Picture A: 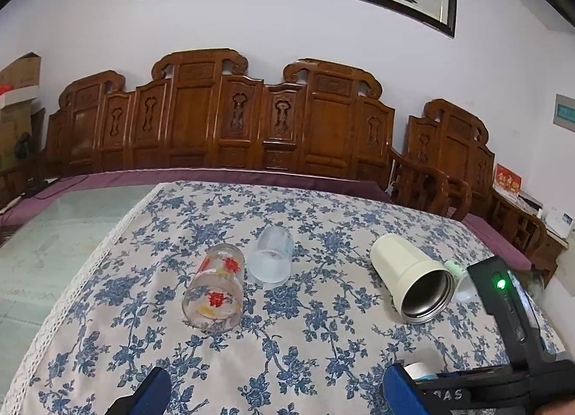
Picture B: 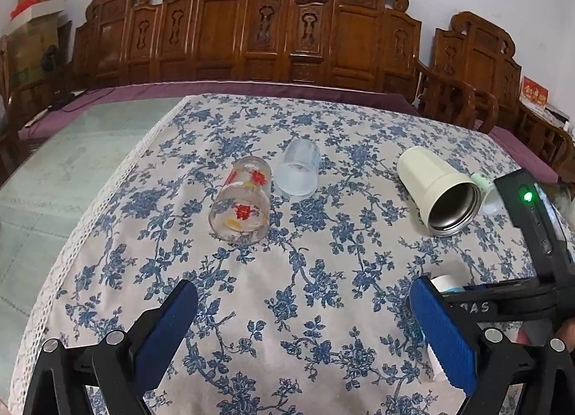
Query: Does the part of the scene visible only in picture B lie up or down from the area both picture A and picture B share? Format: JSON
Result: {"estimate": "down"}
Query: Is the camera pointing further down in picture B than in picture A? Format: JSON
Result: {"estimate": "yes"}
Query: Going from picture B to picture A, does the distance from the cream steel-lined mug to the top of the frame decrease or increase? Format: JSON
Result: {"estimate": "increase"}
